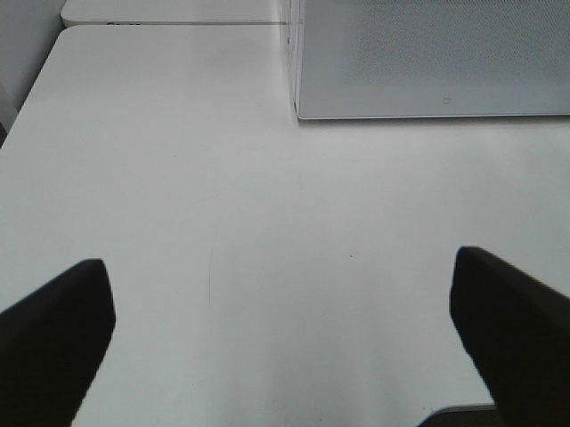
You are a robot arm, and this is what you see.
Operator: How far do I need to slide sideways to line up with the microwave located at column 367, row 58, in cm?
Robot: Right 9.5 cm
Operator: Tell me whether the jaws would still fall short of the microwave once pushed 19 cm along their axis.
Robot: Yep
